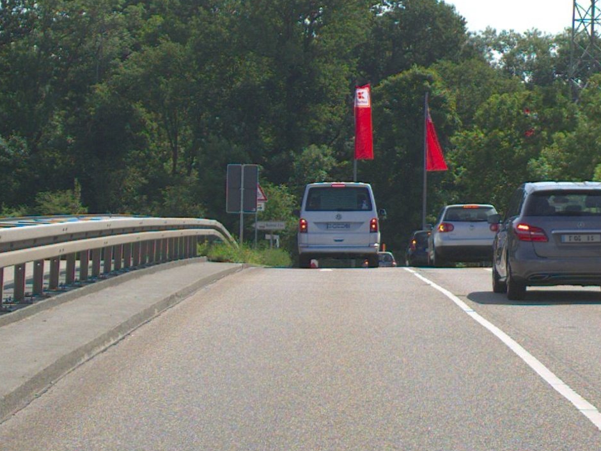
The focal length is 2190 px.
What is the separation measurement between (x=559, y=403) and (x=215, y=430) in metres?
2.58

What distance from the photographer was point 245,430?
41.2 feet

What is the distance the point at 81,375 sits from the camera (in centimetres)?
1555

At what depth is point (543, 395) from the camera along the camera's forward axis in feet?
47.8

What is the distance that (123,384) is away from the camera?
591 inches

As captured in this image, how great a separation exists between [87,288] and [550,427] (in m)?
10.9

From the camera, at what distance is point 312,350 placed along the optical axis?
18215mm

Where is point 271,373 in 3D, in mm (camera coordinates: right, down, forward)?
(-214, 1071, 15975)

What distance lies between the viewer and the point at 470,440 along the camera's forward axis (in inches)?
479

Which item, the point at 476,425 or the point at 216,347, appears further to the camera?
the point at 216,347

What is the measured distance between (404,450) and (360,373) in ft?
14.9

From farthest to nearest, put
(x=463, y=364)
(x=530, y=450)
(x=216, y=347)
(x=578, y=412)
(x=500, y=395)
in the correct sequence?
1. (x=216, y=347)
2. (x=463, y=364)
3. (x=500, y=395)
4. (x=578, y=412)
5. (x=530, y=450)

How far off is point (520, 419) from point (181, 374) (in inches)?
136

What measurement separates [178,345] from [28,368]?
4257 mm

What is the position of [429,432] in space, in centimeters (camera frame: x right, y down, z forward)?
(73, 116, 1243)

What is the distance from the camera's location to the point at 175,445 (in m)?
11.8

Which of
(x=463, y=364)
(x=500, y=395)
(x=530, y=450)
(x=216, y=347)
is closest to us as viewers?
(x=530, y=450)

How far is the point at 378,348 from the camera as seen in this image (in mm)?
18686

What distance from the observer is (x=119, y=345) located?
18.0 m

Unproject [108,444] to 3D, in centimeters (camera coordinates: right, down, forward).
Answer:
(-102, 115, 1165)

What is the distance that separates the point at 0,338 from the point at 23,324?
65.5 inches

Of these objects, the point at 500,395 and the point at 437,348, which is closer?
the point at 500,395

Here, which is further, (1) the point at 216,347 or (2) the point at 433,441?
(1) the point at 216,347
